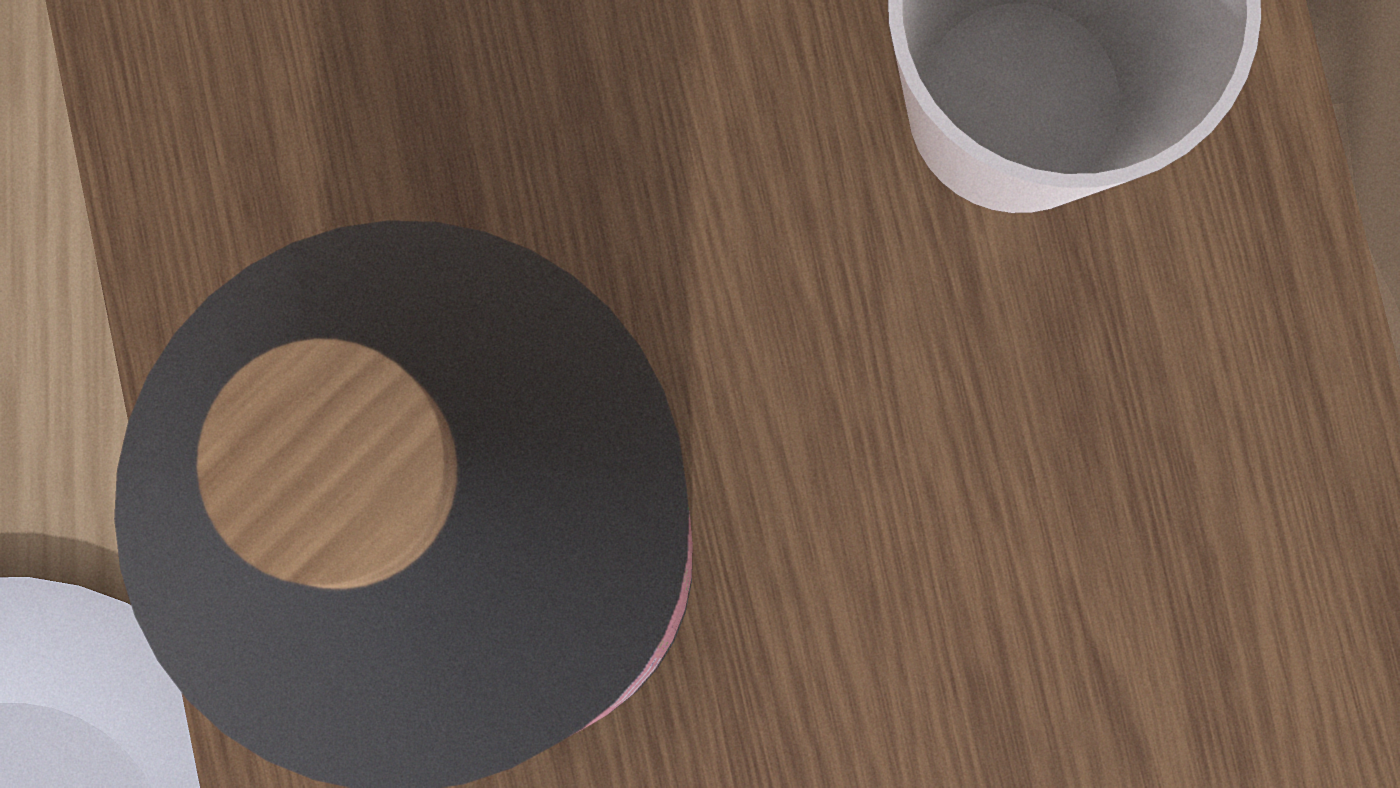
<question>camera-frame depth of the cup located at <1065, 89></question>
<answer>About 0.613 m.</answer>
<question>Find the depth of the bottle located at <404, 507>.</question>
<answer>About 0.294 m.</answer>
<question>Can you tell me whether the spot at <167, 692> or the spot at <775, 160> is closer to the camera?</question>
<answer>The closer one is the spot at <775, 160>.</answer>
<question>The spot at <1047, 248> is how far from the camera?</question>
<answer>Around 0.613 m.</answer>
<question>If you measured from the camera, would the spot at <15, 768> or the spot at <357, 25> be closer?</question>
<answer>The spot at <357, 25>, I think.</answer>
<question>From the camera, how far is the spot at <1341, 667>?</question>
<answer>The camera is 0.601 m from the spot at <1341, 667>.</answer>
